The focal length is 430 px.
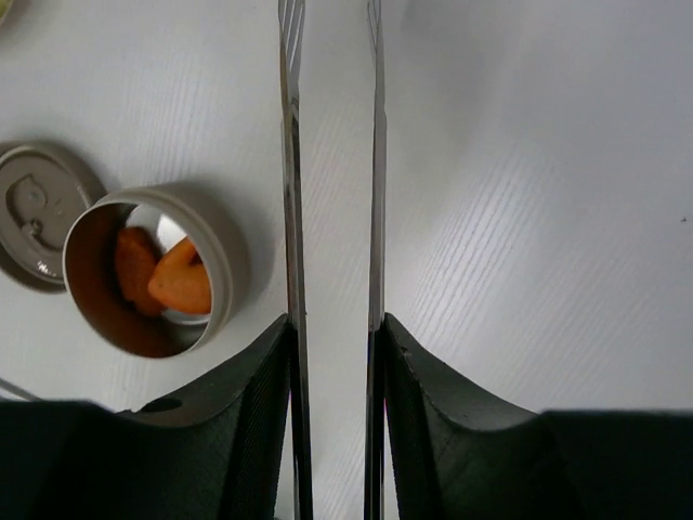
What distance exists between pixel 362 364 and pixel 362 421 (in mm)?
51

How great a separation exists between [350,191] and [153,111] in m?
0.146

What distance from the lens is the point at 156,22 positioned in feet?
0.875

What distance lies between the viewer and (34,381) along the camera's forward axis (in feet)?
1.286

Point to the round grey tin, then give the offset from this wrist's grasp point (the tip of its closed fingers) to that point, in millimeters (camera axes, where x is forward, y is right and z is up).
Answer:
(222, 260), offset (116, -74, 22)

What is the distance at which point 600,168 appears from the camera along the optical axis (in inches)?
9.47

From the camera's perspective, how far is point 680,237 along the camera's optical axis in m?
0.243

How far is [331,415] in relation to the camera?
13.12 inches

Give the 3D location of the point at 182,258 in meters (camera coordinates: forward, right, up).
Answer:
(0.292, -0.113, 0.004)

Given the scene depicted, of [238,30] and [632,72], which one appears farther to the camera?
[238,30]

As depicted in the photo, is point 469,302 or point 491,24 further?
point 469,302

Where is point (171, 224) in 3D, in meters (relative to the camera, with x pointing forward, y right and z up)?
(0.307, -0.127, 0.028)

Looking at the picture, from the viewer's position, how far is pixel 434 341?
0.970ft

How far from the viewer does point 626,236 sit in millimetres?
249

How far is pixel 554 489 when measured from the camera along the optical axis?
0.113 ft

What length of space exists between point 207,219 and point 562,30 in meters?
0.228

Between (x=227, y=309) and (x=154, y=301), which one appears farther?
(x=154, y=301)

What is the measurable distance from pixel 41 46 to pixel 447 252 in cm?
31.0
